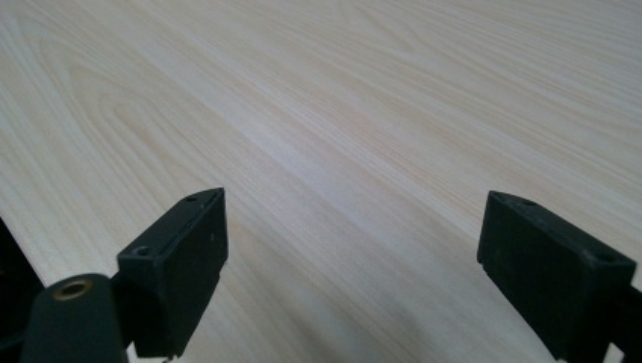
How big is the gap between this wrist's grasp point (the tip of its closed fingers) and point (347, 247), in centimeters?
3.9

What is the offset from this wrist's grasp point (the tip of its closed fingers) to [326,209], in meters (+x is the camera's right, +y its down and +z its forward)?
(-0.006, 0.007, 0.042)

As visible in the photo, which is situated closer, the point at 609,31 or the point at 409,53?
the point at 409,53

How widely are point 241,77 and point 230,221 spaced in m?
0.10

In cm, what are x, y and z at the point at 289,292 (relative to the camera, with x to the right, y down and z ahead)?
(-1.2, 4.5, 13.2)

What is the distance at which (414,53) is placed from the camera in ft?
0.74

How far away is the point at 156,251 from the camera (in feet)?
0.21

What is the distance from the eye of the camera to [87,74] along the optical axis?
20.5cm

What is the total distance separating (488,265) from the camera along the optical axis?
94mm

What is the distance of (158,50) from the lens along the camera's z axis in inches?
8.69

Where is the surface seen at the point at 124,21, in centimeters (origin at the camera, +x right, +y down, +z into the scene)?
(-14.3, -11.7, 23.9)

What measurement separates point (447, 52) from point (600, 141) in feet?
0.35

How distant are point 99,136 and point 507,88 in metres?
0.24

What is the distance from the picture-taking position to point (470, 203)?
157 millimetres

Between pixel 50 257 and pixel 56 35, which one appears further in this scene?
pixel 56 35

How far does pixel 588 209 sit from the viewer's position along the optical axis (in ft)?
0.51

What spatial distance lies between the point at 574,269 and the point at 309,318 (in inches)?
3.55

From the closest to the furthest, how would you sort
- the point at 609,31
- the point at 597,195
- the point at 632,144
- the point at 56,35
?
the point at 597,195
the point at 632,144
the point at 56,35
the point at 609,31

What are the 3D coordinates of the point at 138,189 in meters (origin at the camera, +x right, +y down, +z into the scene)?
(-0.088, 0.004, 0.159)

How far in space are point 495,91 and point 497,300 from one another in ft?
0.44

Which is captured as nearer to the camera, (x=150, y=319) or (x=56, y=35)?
(x=150, y=319)

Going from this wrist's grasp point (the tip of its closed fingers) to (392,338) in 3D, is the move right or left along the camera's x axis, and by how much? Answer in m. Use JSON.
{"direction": "right", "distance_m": 0.018}

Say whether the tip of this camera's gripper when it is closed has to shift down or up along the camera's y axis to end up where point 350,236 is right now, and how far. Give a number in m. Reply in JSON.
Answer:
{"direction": "down", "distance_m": 0.018}

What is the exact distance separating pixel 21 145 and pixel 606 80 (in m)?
0.35

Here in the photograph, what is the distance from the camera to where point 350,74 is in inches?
8.26

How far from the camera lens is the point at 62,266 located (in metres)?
0.14

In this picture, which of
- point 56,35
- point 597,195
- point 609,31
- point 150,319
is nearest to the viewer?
point 150,319
